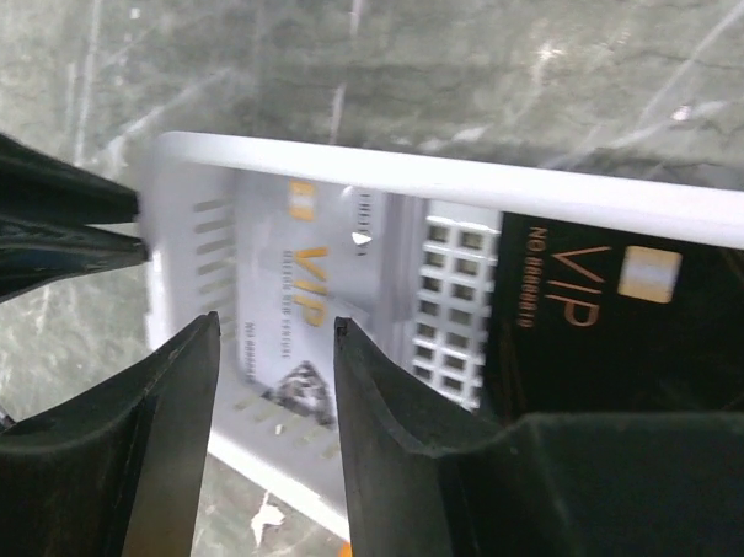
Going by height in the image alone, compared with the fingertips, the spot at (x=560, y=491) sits lower.
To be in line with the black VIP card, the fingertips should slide 3 inches right.
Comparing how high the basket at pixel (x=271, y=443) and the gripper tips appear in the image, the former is lower.
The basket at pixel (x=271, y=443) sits 2 inches from the gripper's fingertips.
